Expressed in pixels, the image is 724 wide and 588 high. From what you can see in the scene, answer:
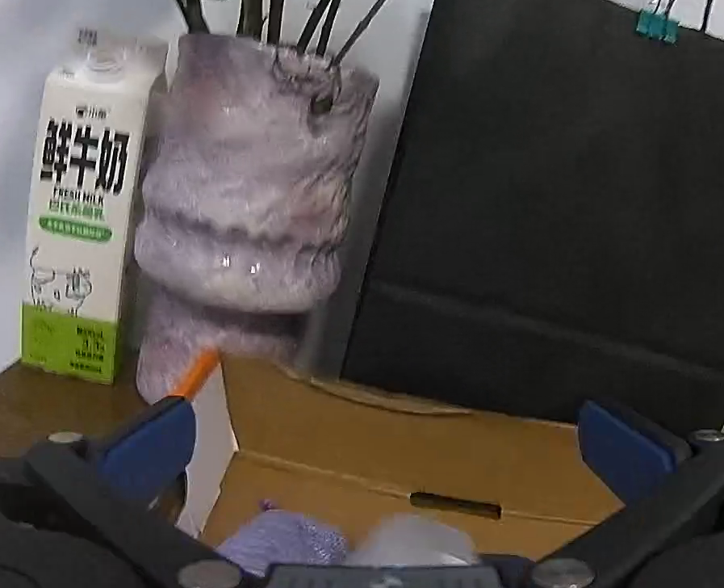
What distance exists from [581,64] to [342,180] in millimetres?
156

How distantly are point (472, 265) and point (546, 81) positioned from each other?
0.374 ft

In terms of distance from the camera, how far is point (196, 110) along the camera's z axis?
313 millimetres

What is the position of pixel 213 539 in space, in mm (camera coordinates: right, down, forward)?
(-77, 126, 286)

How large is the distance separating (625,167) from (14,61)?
48.6cm

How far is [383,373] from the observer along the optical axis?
0.354 metres

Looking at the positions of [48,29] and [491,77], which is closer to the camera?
[491,77]

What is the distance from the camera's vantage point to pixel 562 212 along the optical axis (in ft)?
1.086

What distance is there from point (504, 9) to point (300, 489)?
302mm

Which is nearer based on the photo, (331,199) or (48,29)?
(331,199)

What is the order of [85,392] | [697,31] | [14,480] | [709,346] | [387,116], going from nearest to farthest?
1. [14,480]
2. [697,31]
3. [709,346]
4. [85,392]
5. [387,116]

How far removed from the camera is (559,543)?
1.128ft

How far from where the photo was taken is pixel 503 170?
0.327 metres

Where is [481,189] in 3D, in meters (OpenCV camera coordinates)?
(0.067, -0.058, 0.329)

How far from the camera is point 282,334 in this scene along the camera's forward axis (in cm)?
37.3

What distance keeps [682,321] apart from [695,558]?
318 mm

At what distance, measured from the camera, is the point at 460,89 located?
31.6 cm

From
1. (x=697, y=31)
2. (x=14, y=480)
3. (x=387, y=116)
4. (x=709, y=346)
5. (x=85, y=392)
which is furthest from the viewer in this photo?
(x=387, y=116)

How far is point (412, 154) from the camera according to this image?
0.324m

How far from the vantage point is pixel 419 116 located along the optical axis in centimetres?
32.1

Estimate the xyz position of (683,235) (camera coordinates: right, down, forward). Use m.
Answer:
(0.192, -0.033, 0.324)

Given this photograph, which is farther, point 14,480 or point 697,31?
point 697,31

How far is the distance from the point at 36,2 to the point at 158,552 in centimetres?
51.3
